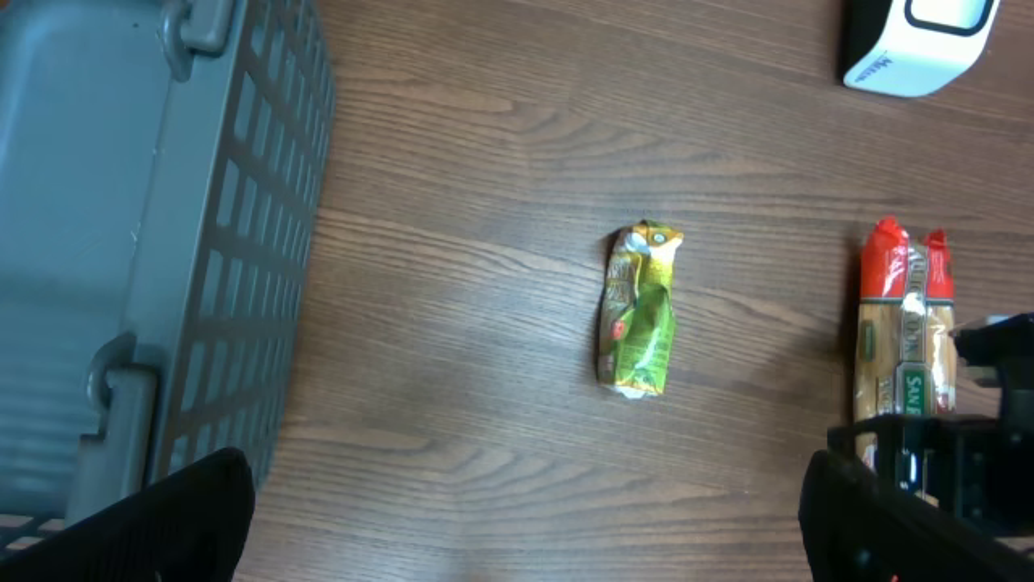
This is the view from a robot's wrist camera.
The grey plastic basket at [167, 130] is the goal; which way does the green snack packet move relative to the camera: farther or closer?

Closer.

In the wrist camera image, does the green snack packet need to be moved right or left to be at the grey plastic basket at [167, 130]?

Left.

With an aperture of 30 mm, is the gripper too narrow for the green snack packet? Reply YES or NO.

YES.

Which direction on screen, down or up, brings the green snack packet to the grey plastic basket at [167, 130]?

Up.

